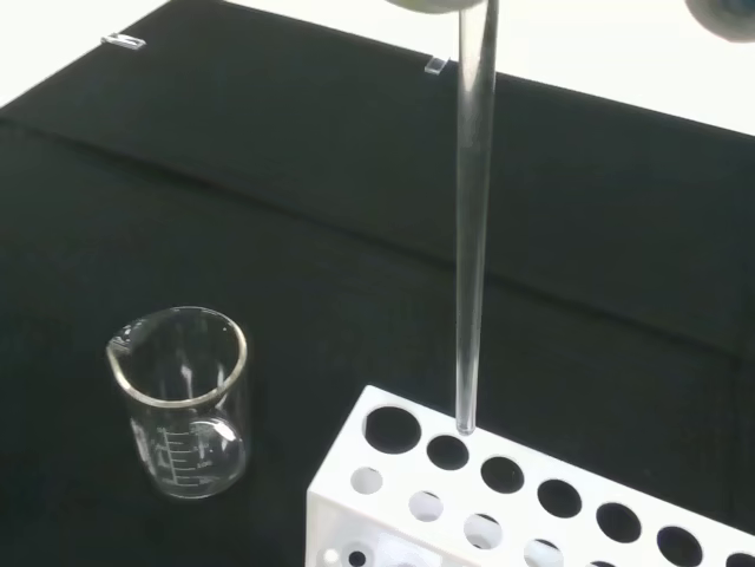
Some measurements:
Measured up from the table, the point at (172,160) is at 0.0 cm.
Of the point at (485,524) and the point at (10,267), the point at (10,267) is lower.
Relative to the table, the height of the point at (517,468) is 8.7 cm.
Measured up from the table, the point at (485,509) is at 8.8 cm.
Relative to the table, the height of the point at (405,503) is 8.8 cm.
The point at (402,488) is 8.8 cm above the table.
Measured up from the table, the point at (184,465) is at 3.9 cm.
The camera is 39.6 cm above the table.
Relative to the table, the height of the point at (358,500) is 8.8 cm.
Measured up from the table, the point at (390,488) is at 8.8 cm.
